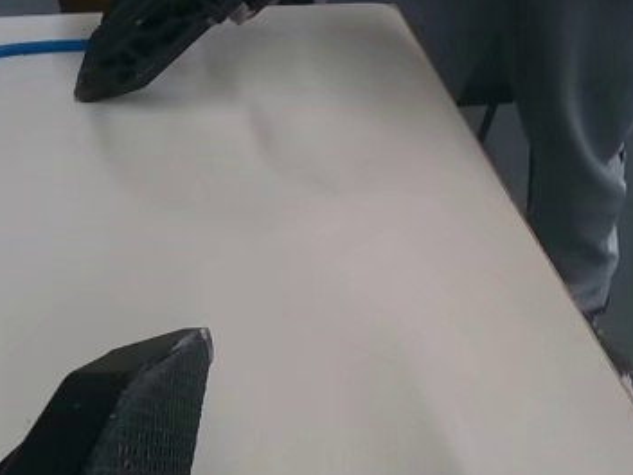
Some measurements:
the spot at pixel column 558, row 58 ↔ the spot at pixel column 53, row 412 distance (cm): 71.4
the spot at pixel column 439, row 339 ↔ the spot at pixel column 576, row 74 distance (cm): 57.6
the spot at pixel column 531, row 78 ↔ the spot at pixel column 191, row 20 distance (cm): 52.8
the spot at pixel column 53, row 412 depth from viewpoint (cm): 7.4
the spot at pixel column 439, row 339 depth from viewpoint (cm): 22.3
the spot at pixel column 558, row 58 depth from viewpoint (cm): 70.4
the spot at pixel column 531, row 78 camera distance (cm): 74.1
